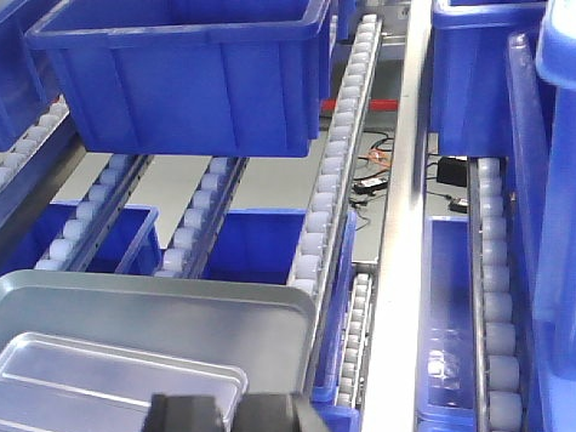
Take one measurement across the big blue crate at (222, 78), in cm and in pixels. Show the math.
True size ≈ 33.8 cm
Edges: (58, 78), (328, 78)
Apparent size = 328 - 58 = 270 px
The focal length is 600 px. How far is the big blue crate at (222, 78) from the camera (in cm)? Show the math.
Distance = focal length · true size / apparent size = 600 · 33.8 / 270 = 75.1 cm
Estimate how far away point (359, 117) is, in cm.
82.1
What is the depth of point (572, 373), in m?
0.28
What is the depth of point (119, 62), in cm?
71.3
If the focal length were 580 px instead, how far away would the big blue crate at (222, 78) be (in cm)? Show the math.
Distance = focal length · true size / apparent size = 580 · 33.8 / 270 = 72.6 cm
